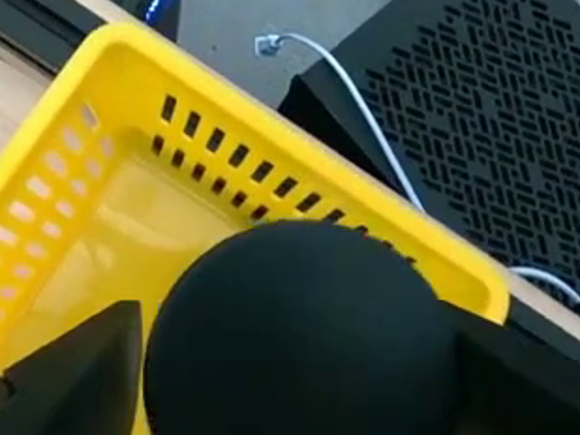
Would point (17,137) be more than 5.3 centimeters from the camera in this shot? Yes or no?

Yes.

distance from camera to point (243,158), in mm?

Approximately 160 millimeters.

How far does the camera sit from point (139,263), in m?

The camera is 0.181 meters from point (139,263).

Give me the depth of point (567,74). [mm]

It's about 545 millimeters away.

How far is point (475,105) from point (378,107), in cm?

About 8.5 centimeters.

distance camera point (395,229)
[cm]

Around 14.5 centimeters.

